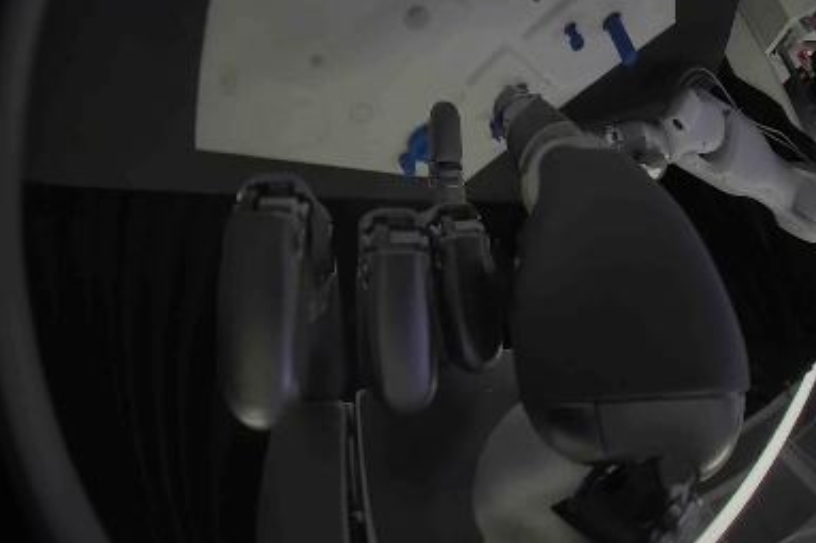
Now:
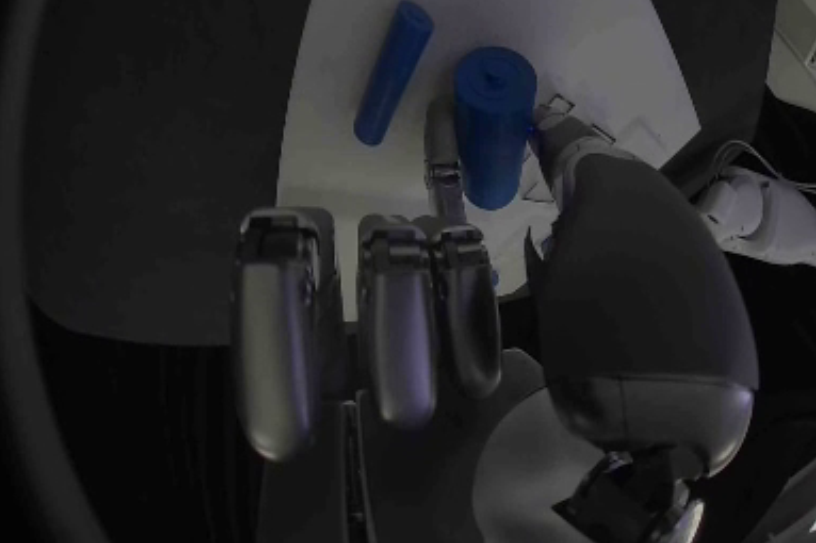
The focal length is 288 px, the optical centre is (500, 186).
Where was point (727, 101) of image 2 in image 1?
[703, 6]
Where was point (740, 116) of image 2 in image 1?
[710, 40]
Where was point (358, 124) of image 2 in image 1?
out of view
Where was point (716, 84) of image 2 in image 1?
out of view
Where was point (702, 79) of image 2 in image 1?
out of view
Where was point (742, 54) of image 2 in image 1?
out of view
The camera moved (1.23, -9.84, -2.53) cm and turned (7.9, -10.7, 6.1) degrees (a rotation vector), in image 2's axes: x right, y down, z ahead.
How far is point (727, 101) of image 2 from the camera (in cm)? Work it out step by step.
Match in image 1: (703, 6)
Lens distortion: too large to triangulate
Depth ≈ 30.1 cm
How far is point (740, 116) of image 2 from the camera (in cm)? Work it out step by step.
Match in image 1: (710, 40)
Lens distortion: too large to triangulate
Depth ≈ 37.2 cm
